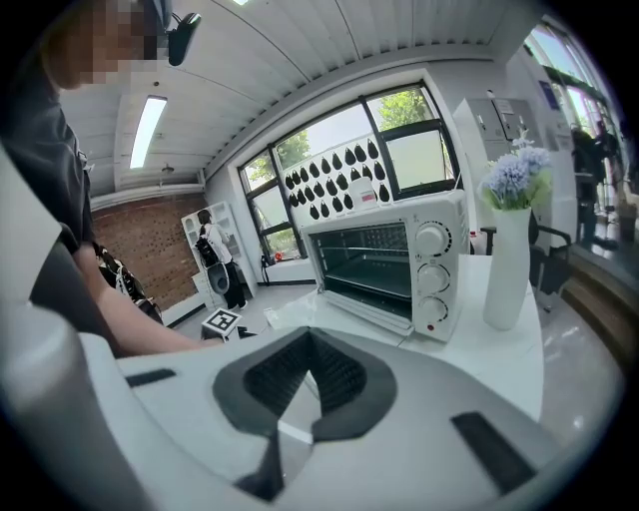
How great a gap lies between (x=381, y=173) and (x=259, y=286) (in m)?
3.212

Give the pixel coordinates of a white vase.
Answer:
[509,268]

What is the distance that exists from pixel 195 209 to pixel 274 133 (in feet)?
8.002

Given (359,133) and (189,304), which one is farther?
(189,304)

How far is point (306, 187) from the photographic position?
2.406m

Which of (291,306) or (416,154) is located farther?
(416,154)

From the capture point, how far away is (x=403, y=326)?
0.279 metres

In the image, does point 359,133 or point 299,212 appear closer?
point 359,133

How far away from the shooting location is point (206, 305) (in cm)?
270.5

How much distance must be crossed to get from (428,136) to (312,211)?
82.15 inches

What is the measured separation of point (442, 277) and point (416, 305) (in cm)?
8.3

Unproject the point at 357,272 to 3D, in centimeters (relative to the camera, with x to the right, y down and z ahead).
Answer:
(14.9, 6.3, 48.8)

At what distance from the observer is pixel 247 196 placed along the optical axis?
2.997m

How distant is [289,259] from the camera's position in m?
3.083

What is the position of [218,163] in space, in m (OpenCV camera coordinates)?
(-1.978, -1.898, 2.569)

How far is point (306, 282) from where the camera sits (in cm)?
272.9

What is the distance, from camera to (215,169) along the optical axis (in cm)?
265.8

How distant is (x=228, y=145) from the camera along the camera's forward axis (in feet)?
7.607
